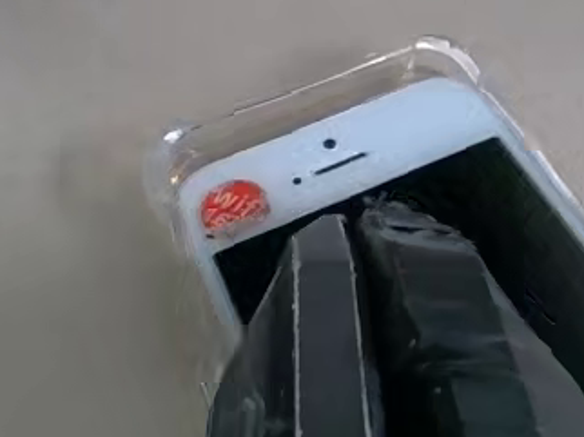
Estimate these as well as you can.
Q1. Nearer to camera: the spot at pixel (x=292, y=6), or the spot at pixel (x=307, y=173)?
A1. the spot at pixel (x=307, y=173)

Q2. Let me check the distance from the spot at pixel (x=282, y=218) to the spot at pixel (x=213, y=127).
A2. 2.5 cm

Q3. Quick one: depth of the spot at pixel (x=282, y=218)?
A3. 10.9 cm

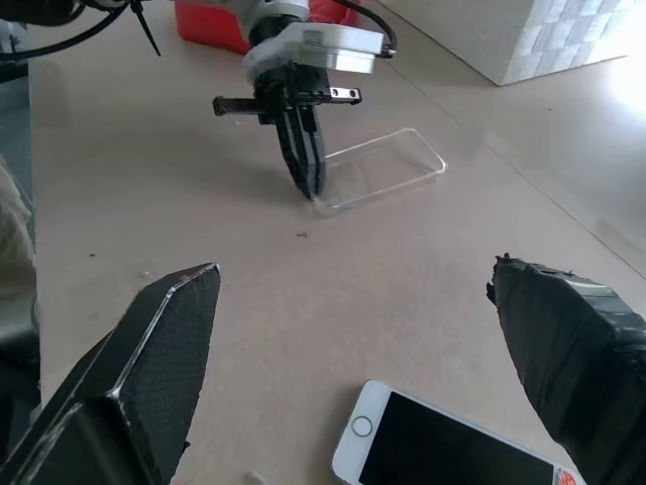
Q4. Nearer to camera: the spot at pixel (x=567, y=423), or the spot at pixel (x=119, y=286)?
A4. the spot at pixel (x=567, y=423)

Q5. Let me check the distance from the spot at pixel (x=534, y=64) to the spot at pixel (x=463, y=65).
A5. 7.4 cm

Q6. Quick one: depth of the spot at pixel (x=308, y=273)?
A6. 27.8 cm

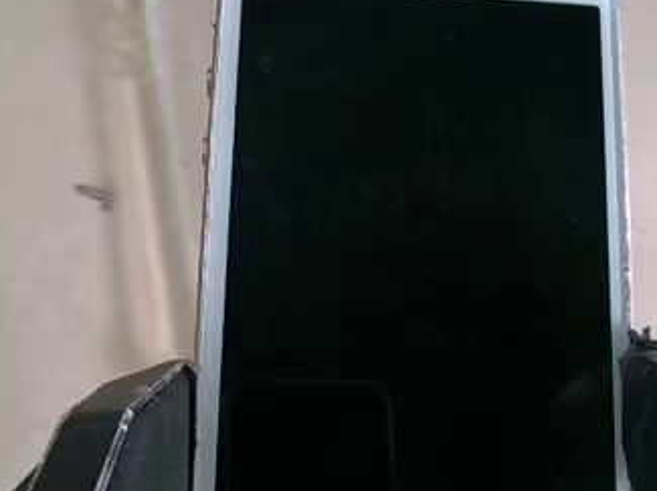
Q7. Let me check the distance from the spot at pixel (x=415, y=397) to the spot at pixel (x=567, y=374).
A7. 1.9 cm

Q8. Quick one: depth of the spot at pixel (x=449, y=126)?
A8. 10.9 cm

